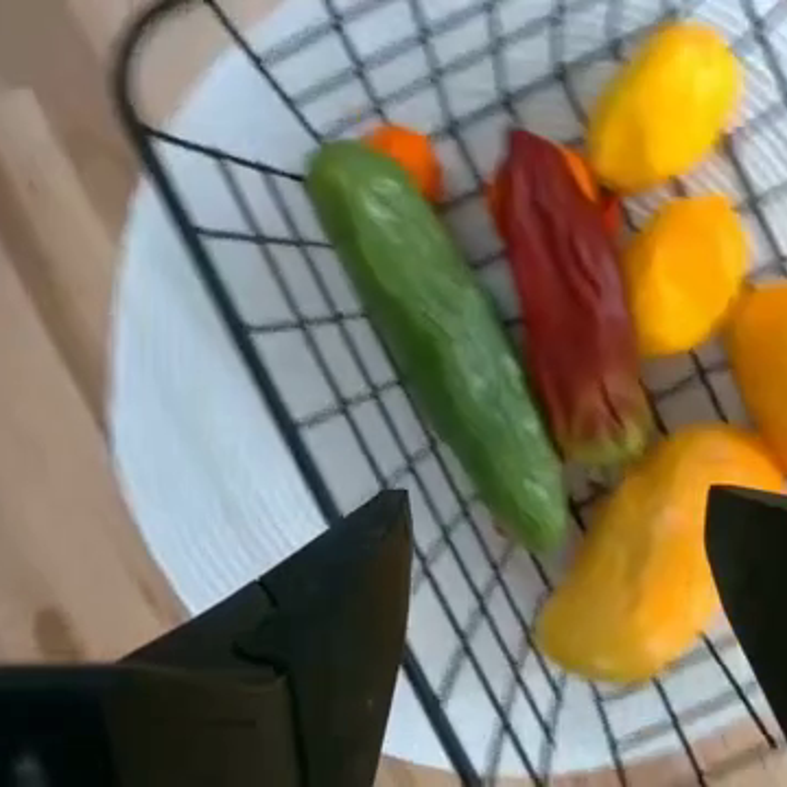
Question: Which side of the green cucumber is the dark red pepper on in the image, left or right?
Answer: Right.

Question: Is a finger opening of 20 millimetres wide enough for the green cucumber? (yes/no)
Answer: No.

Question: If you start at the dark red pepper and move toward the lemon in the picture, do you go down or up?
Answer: Up.

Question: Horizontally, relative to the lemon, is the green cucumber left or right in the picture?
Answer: Left.

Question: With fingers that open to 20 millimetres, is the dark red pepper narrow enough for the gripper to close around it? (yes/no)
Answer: No.

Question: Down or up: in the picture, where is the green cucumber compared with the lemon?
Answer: Down.

